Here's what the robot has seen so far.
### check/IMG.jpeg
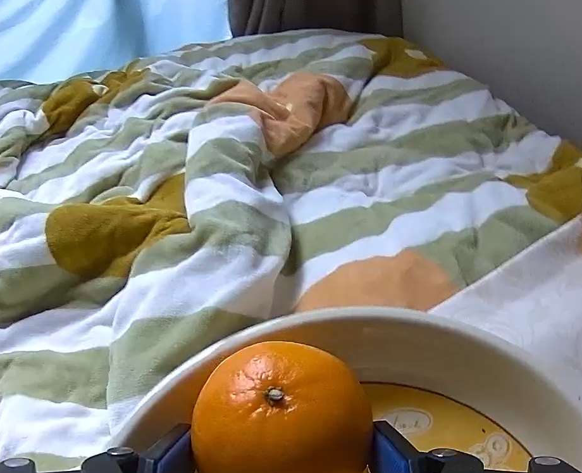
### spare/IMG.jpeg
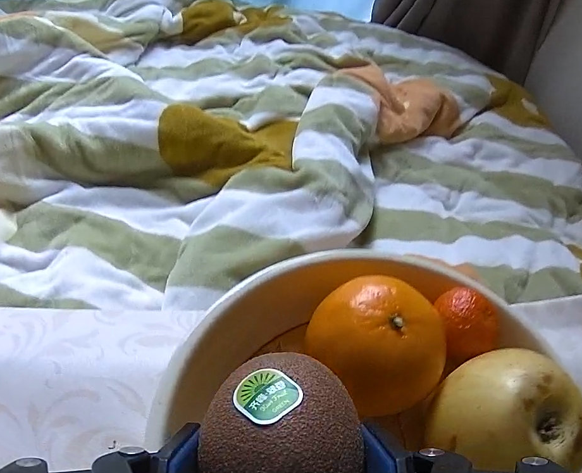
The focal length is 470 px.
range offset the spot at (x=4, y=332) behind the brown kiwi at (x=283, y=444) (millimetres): 87
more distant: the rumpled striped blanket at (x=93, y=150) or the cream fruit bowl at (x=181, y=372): rumpled striped blanket
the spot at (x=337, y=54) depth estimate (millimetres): 822
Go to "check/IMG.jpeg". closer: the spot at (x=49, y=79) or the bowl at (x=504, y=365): bowl at (x=504, y=365)
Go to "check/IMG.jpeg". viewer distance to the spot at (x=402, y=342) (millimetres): 175
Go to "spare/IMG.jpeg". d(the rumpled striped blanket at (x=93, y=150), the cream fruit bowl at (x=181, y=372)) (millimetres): 438
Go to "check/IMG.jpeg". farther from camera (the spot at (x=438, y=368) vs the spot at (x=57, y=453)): spot at (x=57, y=453)
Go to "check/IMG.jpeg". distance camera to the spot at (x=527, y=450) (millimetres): 153
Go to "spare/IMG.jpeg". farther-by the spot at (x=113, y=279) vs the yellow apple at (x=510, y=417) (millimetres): 276
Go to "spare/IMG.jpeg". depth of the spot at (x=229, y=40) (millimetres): 838
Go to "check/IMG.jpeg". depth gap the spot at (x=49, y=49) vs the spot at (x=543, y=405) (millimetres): 906
